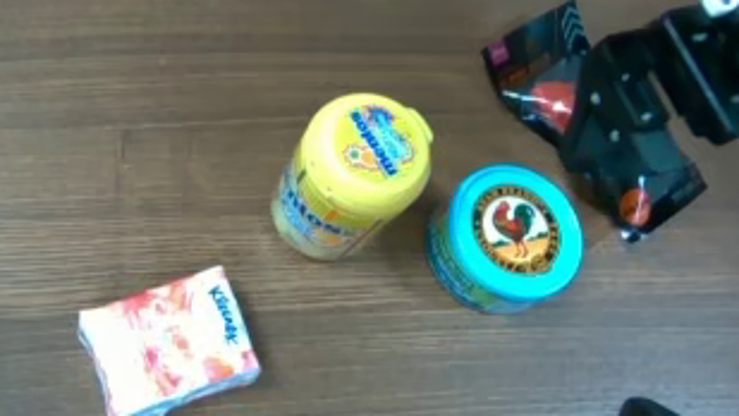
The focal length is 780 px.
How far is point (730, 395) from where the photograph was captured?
0.47m

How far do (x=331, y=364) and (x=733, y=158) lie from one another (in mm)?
296

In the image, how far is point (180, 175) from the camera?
1.328 ft

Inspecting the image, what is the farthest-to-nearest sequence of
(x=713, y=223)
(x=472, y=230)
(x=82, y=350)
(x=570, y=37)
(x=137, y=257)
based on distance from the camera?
(x=713, y=223), (x=570, y=37), (x=472, y=230), (x=137, y=257), (x=82, y=350)

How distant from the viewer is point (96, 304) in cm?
36.7

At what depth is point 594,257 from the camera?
0.47 m

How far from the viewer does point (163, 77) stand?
1.384 feet

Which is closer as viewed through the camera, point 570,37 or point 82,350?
point 82,350

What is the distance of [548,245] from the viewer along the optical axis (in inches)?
16.63

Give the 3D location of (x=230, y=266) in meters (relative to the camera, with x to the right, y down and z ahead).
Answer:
(-0.072, 0.030, 0.396)

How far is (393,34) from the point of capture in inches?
19.00

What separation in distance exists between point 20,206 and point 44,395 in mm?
96

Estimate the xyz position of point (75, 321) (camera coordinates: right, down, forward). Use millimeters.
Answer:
(-142, 56, 360)

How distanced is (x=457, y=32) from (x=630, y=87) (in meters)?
0.14

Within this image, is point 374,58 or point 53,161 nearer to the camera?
point 53,161

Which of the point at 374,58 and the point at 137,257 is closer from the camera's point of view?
the point at 137,257

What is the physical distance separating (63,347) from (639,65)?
304mm

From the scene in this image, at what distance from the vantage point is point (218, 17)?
0.45 meters

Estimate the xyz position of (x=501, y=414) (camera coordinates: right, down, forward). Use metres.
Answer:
(0.064, 0.104, 0.417)

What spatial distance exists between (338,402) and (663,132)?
0.656 ft

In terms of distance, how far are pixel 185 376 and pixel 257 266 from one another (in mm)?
80

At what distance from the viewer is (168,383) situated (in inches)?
13.21

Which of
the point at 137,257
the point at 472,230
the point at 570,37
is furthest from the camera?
the point at 570,37
